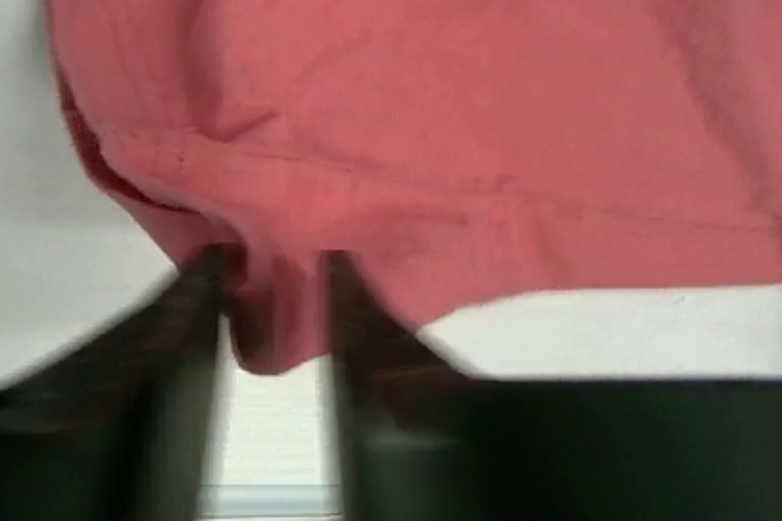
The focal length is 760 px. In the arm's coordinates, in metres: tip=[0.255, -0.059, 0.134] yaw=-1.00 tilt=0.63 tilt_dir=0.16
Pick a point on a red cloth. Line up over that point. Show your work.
Red cloth: at (496, 4)
Where the gripper would land: (196, 132)
Offset right in the picture ≈ 0.112 m
Offset up in the picture ≈ 0.037 m
Picture right, in the arm's axes = (cos(yaw), sin(yaw)) = (cos(-1.00), sin(-1.00)) = (0.540, -0.841)
Picture up, in the arm's axes = (-sin(yaw), cos(yaw)) = (0.841, 0.540)
Move = offset right × picture right + offset up × picture up = 0.112 × (0.540, -0.841) + 0.037 × (0.841, 0.540) = (0.092, -0.074) m
Goal = tip + move = (0.255, -0.059) + (0.092, -0.074) = (0.347, -0.133) m
Length of the move = √(0.092² + (-0.074)²) = 0.118 m
Lined up before moving (within 0.02 m)? 0.118 ≥ 0.02, so no
